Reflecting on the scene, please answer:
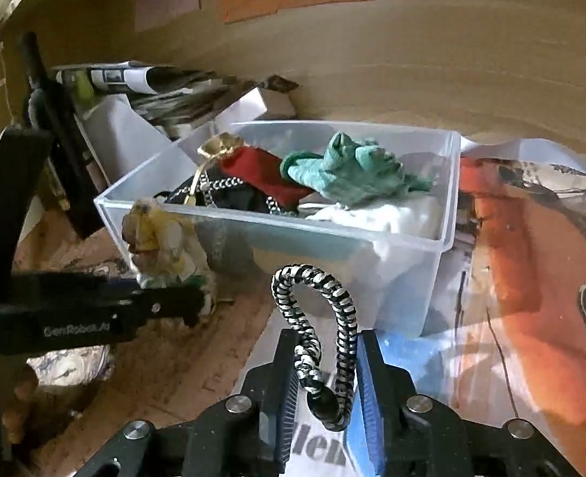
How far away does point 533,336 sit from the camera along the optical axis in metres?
0.151

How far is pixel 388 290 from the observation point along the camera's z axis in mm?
164

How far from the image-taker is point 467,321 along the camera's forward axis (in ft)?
0.575

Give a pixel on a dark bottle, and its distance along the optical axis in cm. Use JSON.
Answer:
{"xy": [59, 134], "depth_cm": 31.6}

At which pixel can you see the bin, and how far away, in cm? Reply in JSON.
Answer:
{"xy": [409, 248], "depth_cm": 14.1}

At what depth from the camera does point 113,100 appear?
348 millimetres

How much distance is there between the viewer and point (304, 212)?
236mm

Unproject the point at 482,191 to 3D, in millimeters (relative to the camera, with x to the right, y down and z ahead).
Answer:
(195, -52, 305)

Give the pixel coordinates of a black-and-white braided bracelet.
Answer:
(320, 302)

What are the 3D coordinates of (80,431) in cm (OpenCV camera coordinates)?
(-13.4, 11.3, 14.7)

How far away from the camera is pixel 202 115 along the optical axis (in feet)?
1.217

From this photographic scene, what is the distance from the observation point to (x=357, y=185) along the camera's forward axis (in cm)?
20.2

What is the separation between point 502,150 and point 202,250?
0.327m

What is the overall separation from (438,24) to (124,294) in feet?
1.195

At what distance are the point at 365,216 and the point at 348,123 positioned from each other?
0.368ft

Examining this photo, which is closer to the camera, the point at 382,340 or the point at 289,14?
the point at 382,340

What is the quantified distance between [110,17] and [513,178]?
2.208 ft

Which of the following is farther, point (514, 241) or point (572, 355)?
point (514, 241)

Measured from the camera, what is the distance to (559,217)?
0.236 meters
